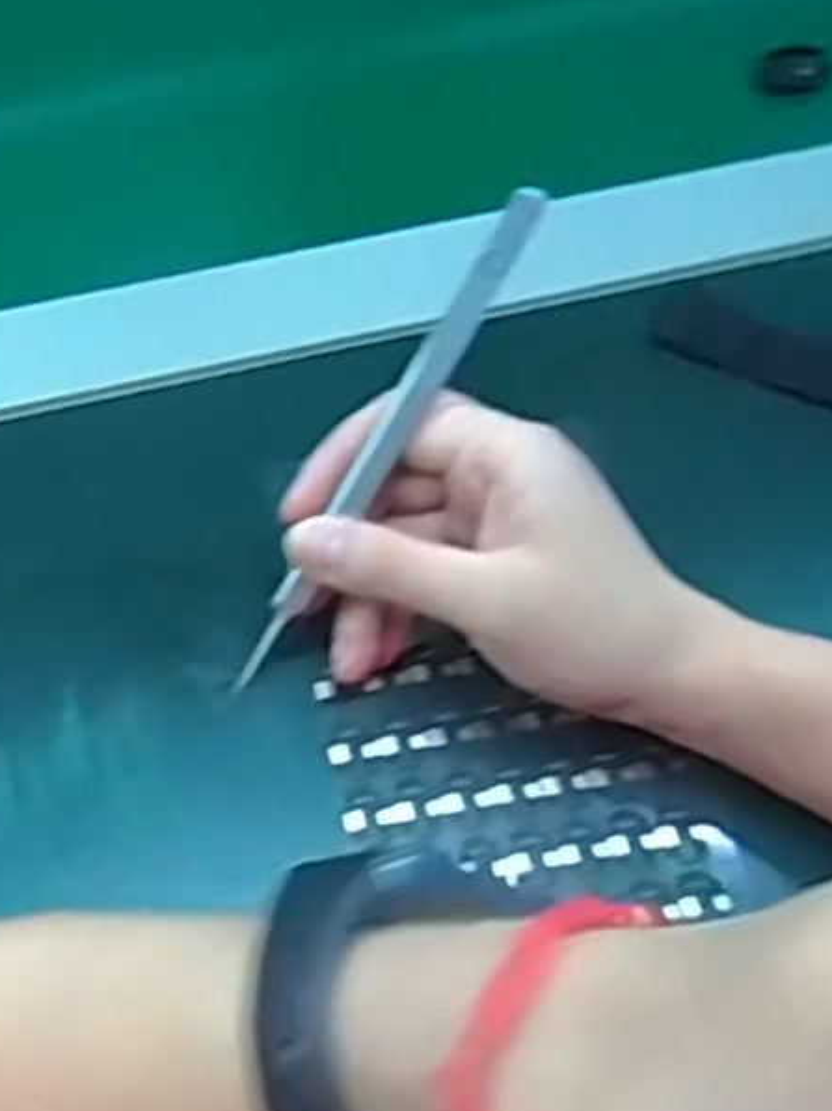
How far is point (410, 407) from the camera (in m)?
0.36
